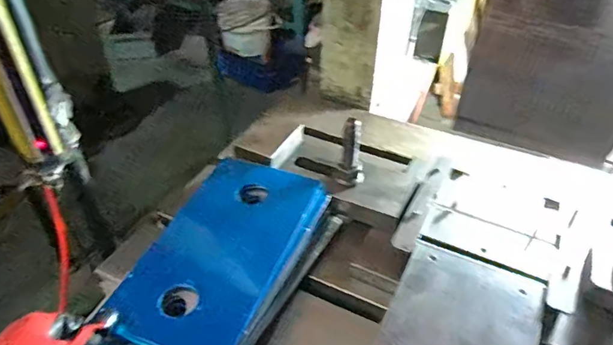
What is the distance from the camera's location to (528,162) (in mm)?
763

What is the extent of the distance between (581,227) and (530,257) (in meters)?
0.090

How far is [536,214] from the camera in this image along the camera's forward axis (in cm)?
59.9

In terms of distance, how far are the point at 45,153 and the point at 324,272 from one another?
0.346m

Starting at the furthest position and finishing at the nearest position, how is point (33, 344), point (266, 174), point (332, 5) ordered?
1. point (332, 5)
2. point (266, 174)
3. point (33, 344)

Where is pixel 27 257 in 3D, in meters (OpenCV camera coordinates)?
(-0.538, 0.163, 0.898)

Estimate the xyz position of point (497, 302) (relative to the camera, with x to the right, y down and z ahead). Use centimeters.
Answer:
(20.2, 13.8, 49.4)

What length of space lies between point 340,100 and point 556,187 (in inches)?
16.55

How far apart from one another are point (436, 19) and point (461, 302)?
2.698 ft

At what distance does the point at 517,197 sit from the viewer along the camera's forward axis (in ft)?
2.055

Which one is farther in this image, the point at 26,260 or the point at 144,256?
the point at 26,260

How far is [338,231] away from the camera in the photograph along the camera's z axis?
0.624 m

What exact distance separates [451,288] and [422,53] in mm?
787

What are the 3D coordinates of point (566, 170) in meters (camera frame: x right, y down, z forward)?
(0.415, -0.003, 0.748)

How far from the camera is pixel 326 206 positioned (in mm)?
605

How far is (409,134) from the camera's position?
0.790 meters

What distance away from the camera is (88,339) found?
406 mm

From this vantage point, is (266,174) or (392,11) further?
(392,11)

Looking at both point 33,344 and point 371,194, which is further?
point 371,194

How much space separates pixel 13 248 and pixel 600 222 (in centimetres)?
95.8

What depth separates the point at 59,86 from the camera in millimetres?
564

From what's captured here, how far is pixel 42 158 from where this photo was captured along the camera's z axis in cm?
51.7

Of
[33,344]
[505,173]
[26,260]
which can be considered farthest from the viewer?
[26,260]
